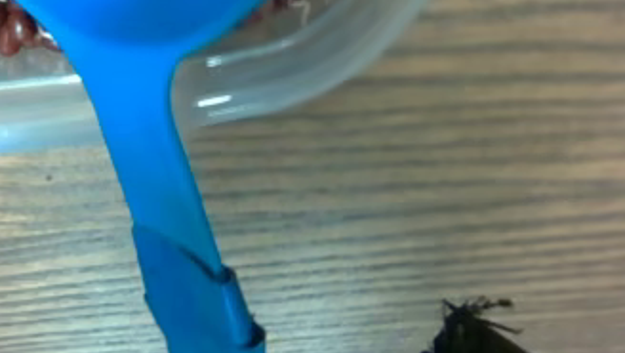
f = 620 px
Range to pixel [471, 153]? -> Estimated at 0.184 m.
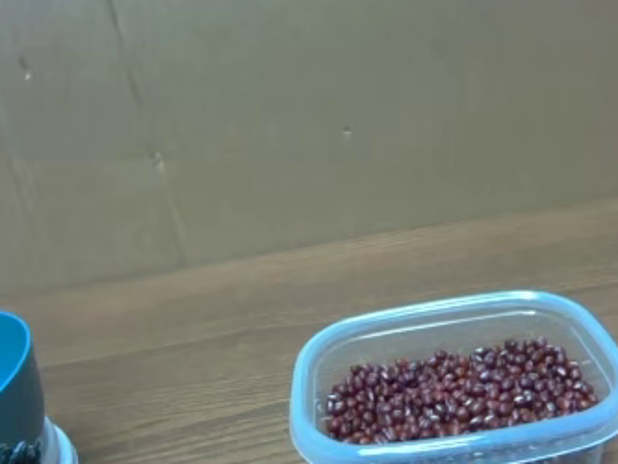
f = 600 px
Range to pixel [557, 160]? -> Estimated at 0.611 m.
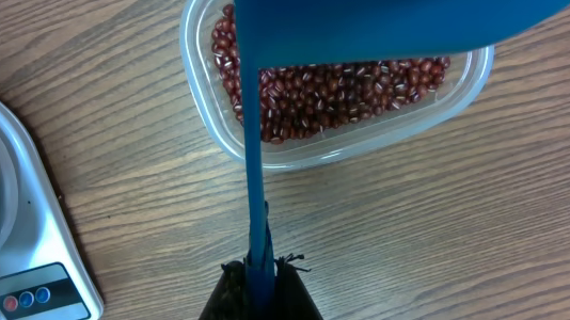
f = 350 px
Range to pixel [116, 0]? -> Estimated at 0.245 m.
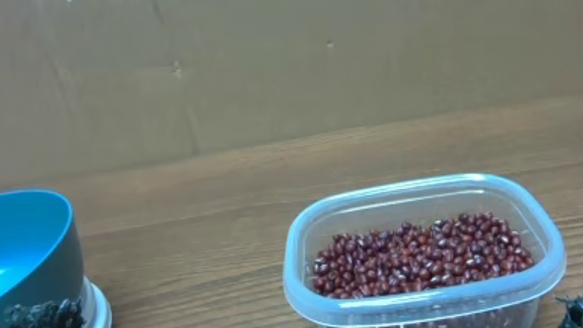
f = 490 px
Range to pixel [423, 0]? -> Estimated at 0.567 m.
